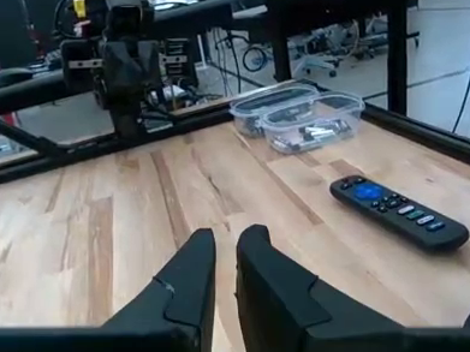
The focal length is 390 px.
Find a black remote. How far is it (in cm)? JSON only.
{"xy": [436, 233], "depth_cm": 31.1}
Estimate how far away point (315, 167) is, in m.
0.504
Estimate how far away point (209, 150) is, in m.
0.648
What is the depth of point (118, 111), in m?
0.739
